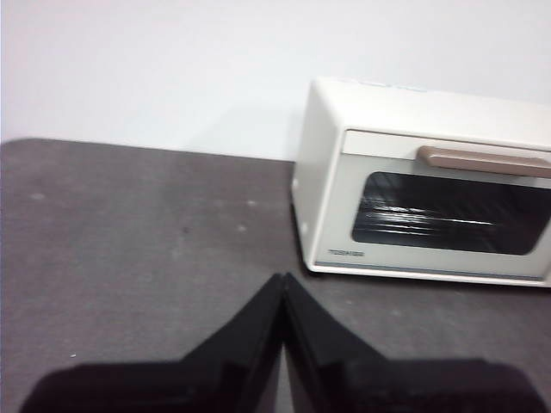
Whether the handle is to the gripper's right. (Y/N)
Y.
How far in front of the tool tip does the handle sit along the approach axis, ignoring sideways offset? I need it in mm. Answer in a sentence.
The forward distance from the fingertips along the gripper's axis to the handle is 245 millimetres.
